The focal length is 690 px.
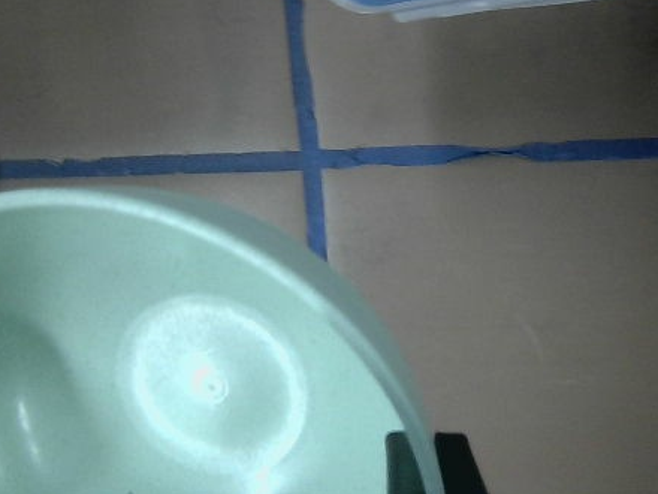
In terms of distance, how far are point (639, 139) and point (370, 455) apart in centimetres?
21.9

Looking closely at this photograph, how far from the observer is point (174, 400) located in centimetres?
20.0

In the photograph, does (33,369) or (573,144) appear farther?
(573,144)

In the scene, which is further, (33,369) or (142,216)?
(33,369)

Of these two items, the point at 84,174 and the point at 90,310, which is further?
the point at 84,174

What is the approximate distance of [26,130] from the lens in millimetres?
371

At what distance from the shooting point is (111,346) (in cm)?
19.3

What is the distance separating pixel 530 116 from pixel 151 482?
0.745ft

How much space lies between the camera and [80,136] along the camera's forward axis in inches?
14.44

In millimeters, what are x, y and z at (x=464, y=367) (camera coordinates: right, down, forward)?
(72, 64, 365)

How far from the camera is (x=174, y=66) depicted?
13.61 inches

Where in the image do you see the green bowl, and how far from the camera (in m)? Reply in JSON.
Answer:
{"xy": [123, 391], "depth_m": 0.198}

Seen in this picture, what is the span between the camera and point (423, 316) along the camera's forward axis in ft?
1.183

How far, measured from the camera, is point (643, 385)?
1.148 feet

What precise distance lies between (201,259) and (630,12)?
0.768ft

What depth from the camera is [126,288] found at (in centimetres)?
18.3

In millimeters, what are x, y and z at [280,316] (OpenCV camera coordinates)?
(-13, 18, 185)

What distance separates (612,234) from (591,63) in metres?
0.083
